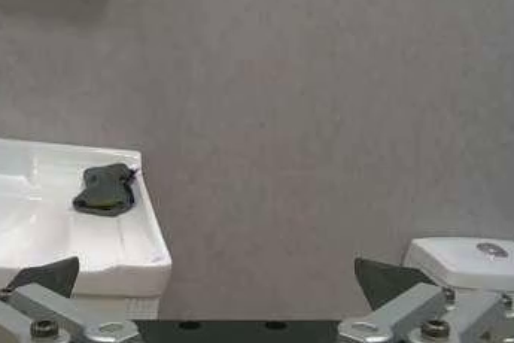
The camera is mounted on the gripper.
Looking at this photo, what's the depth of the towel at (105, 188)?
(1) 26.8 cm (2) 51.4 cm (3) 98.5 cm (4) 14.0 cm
3
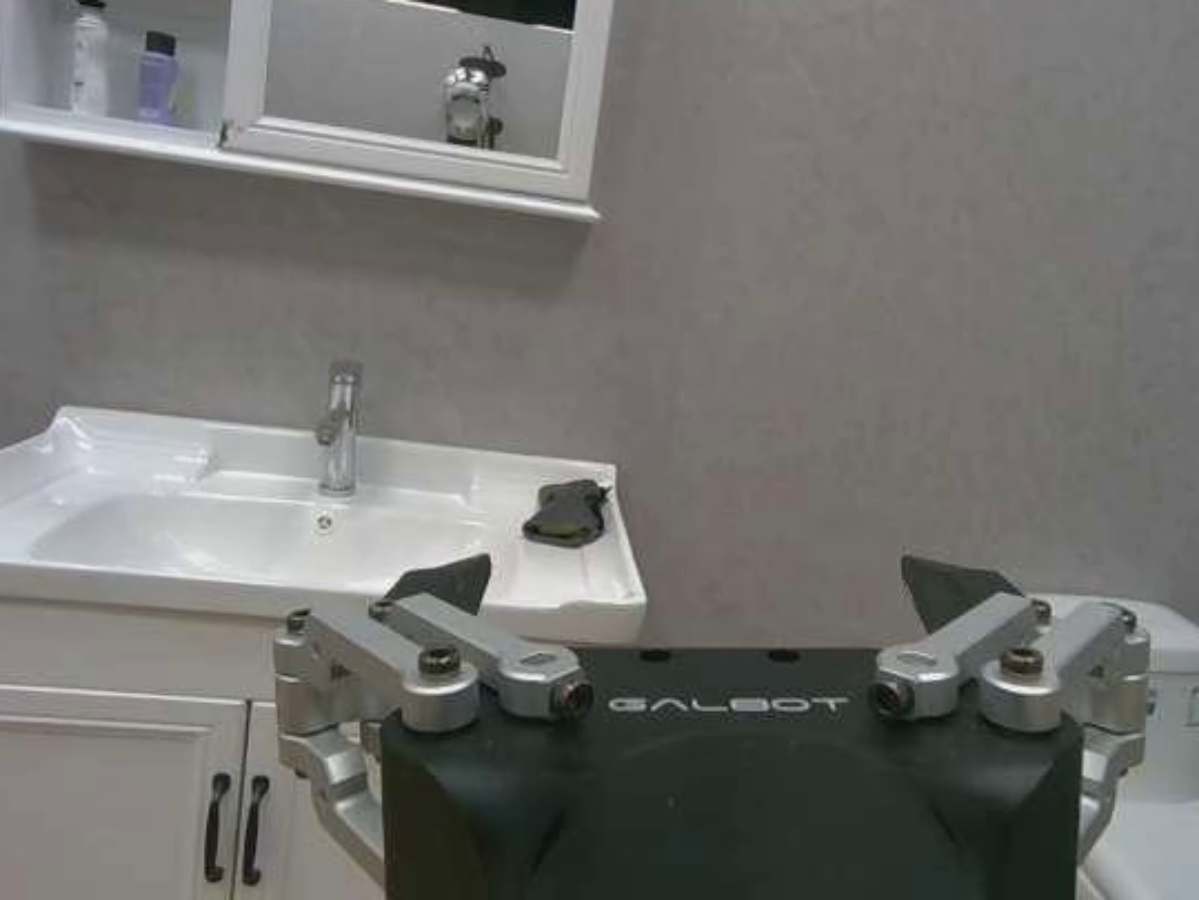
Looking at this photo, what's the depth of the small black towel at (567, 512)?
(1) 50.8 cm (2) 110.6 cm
2
